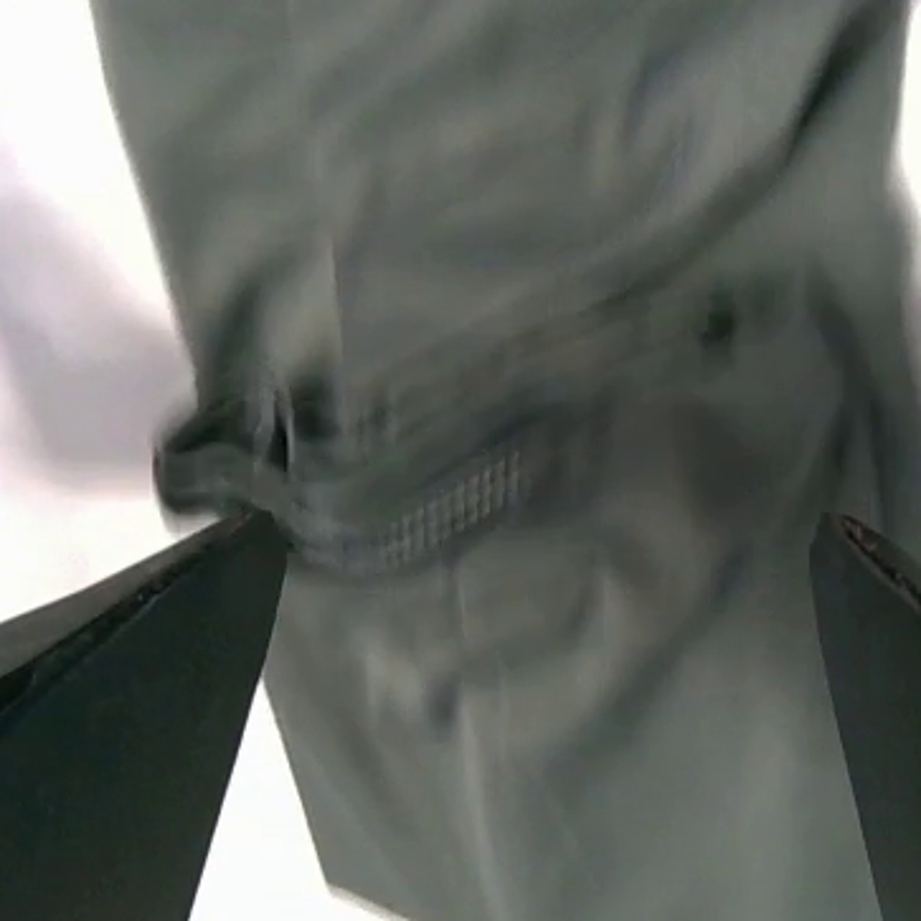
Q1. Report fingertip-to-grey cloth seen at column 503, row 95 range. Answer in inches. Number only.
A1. 4.3

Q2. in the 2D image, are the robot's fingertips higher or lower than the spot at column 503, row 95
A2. lower

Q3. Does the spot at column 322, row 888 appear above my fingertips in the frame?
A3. no

